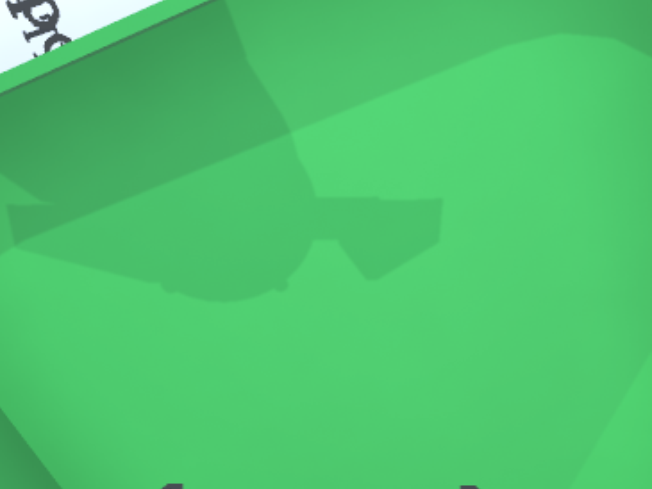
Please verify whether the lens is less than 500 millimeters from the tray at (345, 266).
yep
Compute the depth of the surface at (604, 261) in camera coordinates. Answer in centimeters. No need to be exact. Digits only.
22
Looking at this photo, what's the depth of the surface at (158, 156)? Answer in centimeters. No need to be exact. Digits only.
20
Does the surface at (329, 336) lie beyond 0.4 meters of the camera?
nope
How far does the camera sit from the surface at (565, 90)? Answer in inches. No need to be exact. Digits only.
8
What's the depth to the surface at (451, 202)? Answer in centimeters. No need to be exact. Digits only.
21
